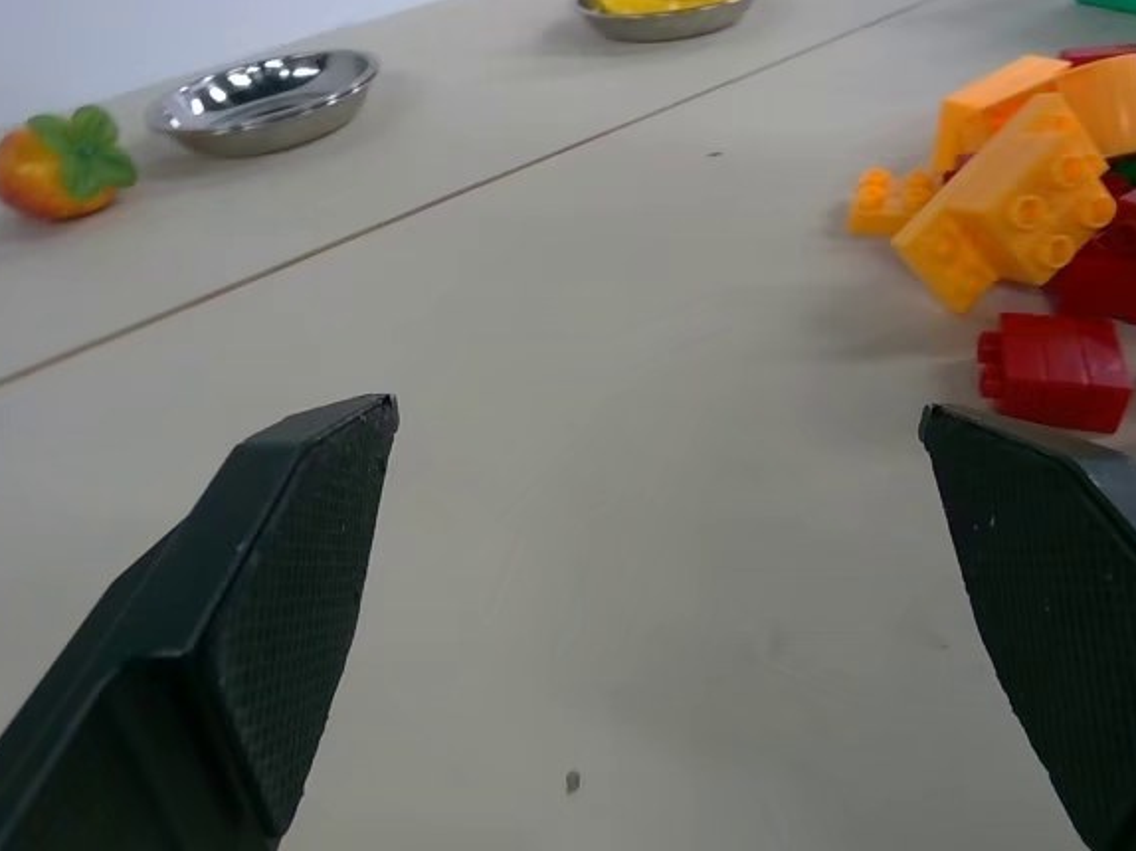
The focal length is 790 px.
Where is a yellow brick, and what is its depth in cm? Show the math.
Position in the image: (1109, 94)
Edge pixels: (1098, 61), (1115, 155)
Size in pixels = √((1115 - 1098)² + (155 - 61)²) = 96 px
True size ≈ 3.0 cm
Distance = focal length · true size / size in pixels = 790 · 3.0 / 96 = 24.7 cm
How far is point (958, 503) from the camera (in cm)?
9.5
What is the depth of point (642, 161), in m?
0.349
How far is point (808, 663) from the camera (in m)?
0.147
